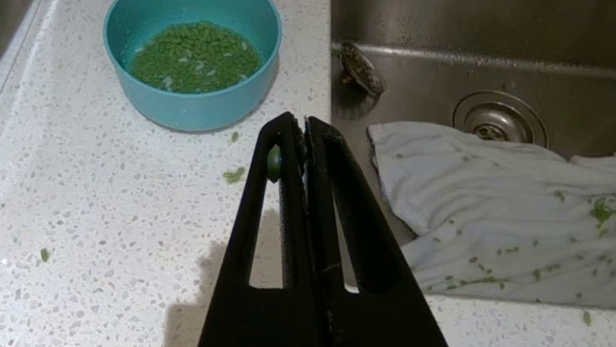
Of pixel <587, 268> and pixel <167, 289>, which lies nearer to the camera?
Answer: pixel <167, 289>
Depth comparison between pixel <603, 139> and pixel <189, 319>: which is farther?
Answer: pixel <603, 139>
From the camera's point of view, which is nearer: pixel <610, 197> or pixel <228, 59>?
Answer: pixel <228, 59>
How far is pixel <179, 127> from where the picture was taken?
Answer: about 11.8 in
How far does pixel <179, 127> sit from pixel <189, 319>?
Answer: about 4.3 in
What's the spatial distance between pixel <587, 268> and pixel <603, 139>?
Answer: about 6.7 in
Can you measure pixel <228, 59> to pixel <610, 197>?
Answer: about 16.9 in
